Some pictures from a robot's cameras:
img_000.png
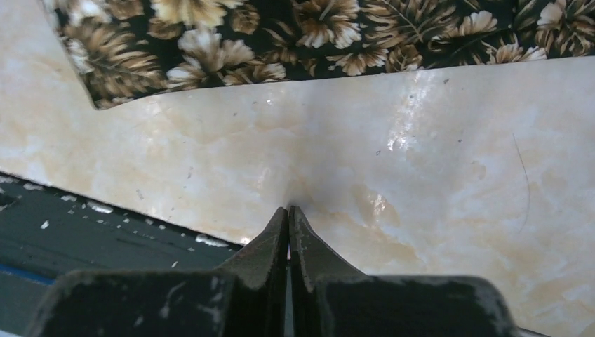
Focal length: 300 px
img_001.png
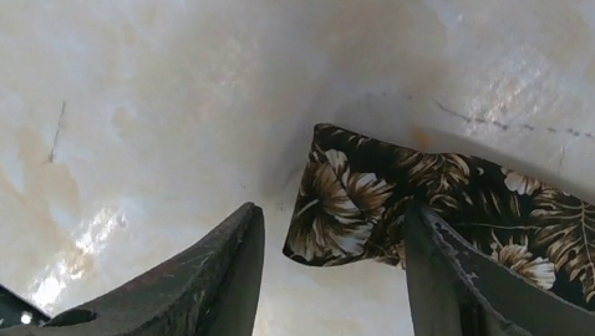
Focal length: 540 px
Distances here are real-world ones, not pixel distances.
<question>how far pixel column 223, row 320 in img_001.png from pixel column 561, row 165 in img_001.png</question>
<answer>0.101 meters</answer>
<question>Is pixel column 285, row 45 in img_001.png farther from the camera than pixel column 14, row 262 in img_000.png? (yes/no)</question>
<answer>no</answer>
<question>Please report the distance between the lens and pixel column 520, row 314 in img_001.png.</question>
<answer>0.074 meters</answer>
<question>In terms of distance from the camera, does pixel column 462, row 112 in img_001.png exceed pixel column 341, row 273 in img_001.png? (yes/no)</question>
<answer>no</answer>
